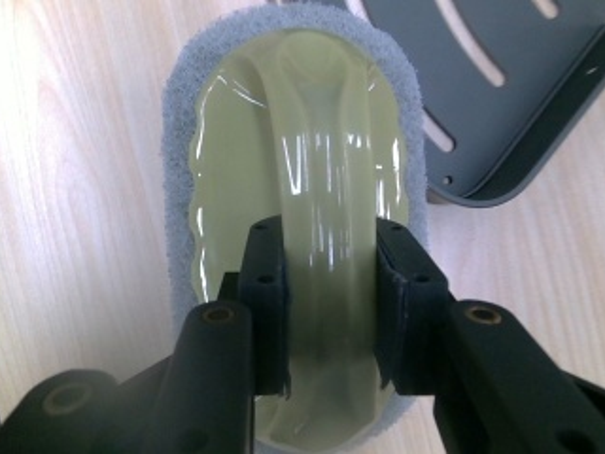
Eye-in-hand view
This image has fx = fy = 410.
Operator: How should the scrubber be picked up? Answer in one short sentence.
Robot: Grip it by the sides of its raised central handle and lift straight up.
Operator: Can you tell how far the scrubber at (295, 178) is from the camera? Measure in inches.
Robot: Measured from the camera, the scrubber at (295, 178) is 3 in away.
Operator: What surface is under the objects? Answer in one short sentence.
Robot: The objects are on a light surface with a wood grain.
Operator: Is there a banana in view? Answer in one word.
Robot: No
